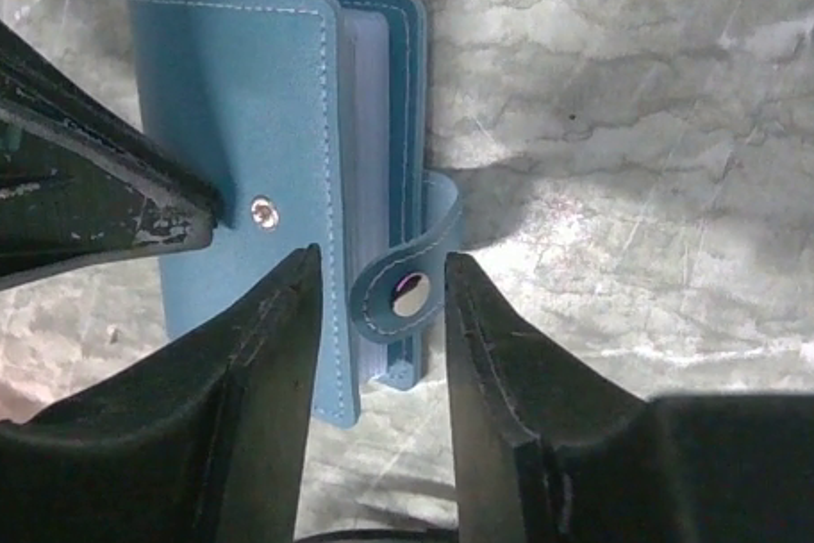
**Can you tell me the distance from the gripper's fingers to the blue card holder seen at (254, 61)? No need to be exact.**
Approx. 57 mm

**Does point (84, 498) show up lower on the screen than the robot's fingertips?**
Yes

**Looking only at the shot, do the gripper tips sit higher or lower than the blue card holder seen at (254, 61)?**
Lower

